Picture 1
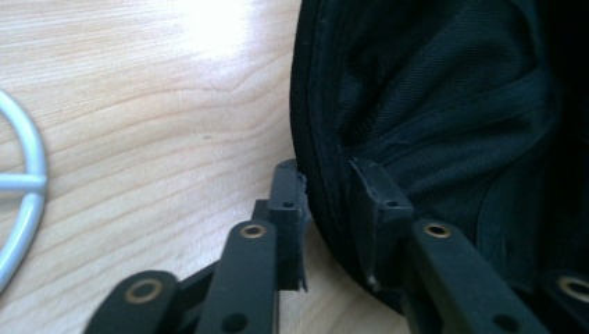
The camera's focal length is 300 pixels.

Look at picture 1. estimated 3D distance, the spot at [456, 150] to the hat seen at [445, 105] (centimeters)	2.0
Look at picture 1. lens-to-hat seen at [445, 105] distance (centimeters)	13.0
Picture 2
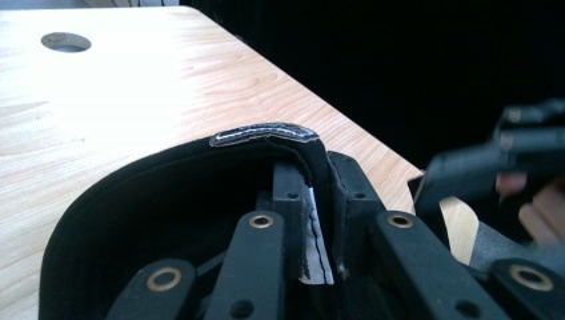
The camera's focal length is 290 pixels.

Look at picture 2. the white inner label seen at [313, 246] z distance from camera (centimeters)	8.5
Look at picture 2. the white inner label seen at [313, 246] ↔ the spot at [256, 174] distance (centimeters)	3.5
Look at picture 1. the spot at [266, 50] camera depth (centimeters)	16.9
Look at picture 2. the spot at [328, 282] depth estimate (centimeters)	8.0
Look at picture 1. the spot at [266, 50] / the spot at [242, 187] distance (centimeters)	8.7
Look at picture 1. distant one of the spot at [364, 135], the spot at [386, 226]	spot at [364, 135]
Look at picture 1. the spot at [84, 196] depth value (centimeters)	10.5
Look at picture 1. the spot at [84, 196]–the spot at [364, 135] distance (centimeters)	10.6
